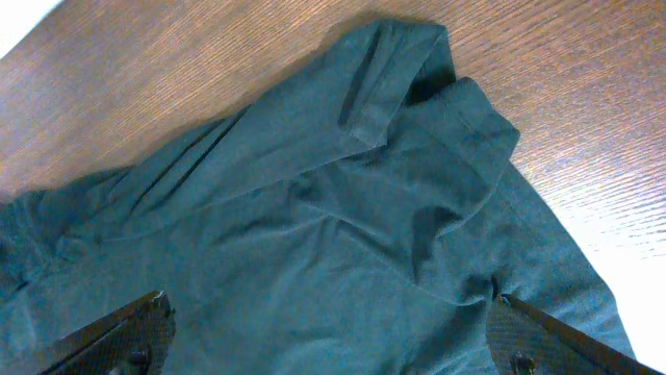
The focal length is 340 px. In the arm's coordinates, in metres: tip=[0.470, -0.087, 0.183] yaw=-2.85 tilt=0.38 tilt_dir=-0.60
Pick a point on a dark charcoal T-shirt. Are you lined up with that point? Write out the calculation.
Dark charcoal T-shirt: at (323, 222)
Spot straight below the gripper: (387, 198)
Gap right in the image ≈ -0.055 m
Gap up in the image ≈ -0.024 m
Image right, in the arm's axes = (cos(yaw), sin(yaw)) = (cos(-2.85), sin(-2.85)) = (-0.958, -0.287)
Image up, in the arm's axes = (-sin(yaw), cos(yaw)) = (0.287, -0.958)
Move = gap right × image right + gap up × image up = -0.055 × (-0.958, -0.287) + (-0.024) × (0.287, -0.958) = (0.046, 0.039) m
New position = tip + move = (0.470, -0.087) + (0.046, 0.039) = (0.516, -0.048) m
Distance to move = √(0.046² + 0.039²) = 0.060 m
Lined up (within 0.02 m)? 0.060 ≥ 0.02, so no
